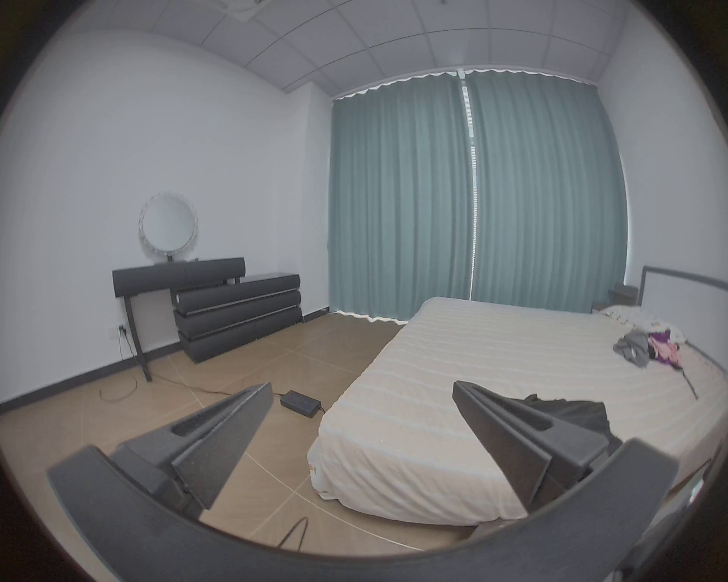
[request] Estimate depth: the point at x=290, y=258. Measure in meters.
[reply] 2.036 m
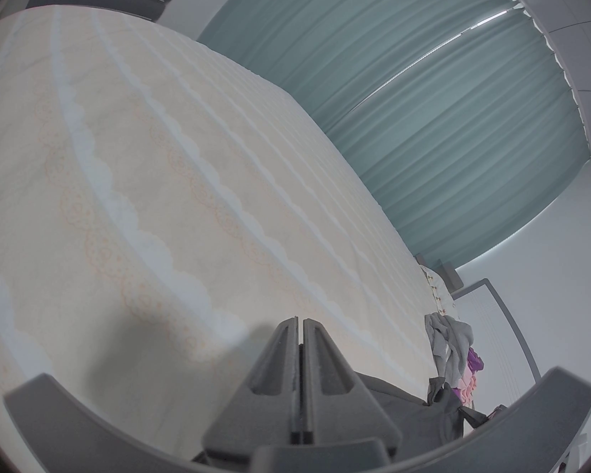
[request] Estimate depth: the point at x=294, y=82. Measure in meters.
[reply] 1.152 m
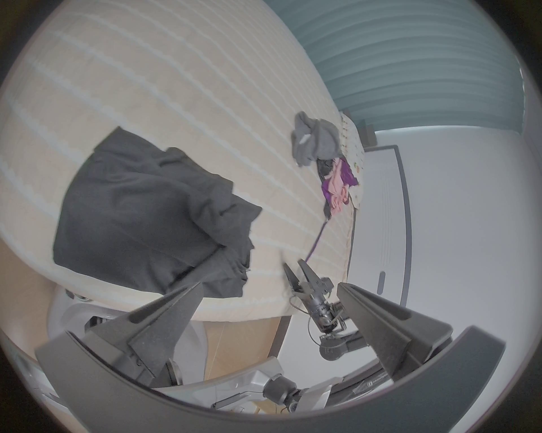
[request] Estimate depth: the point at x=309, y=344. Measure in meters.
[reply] 0.867 m
